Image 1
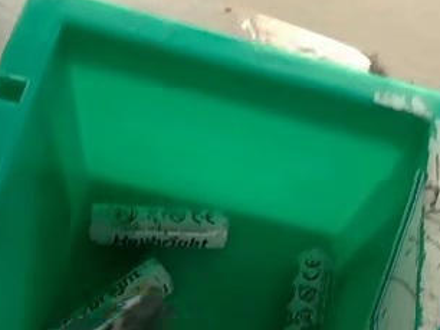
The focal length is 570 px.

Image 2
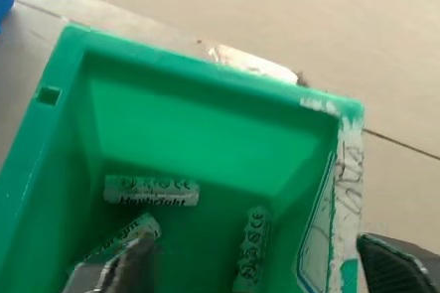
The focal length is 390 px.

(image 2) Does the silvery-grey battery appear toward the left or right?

Left.

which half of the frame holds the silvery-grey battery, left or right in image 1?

Left.

